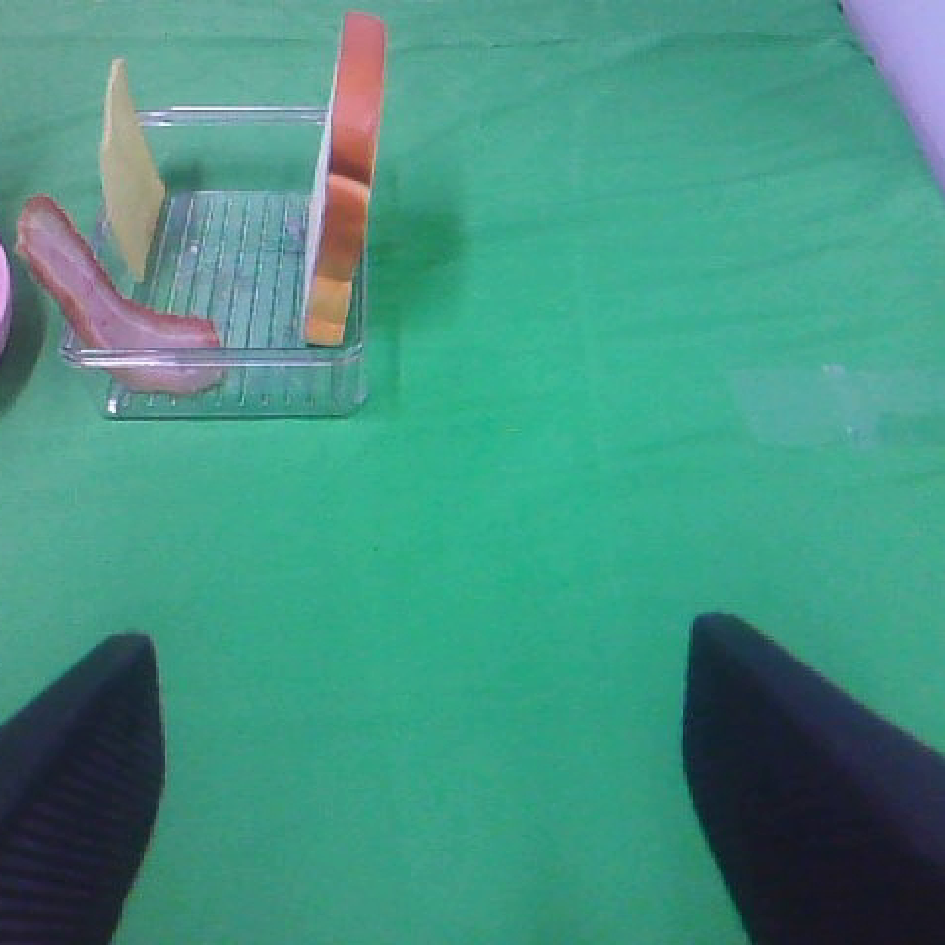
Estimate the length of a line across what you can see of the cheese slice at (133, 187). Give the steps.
Actual size ≈ 9.8 cm
Edges: (112, 62), (145, 258)
Size in pixels = √((145 - 112)² + (258 - 62)²) = 199 px
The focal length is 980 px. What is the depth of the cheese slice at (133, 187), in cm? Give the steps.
Depth = focal length · actual size / size in pixels = 980 · 9.8 / 199 = 48.3 cm
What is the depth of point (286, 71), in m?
0.655
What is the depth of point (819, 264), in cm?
53.5
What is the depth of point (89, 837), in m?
0.095
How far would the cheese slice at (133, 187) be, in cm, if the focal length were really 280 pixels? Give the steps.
Depth = focal length · actual size / size in pixels = 280 · 9.8 / 199 = 13.8 cm
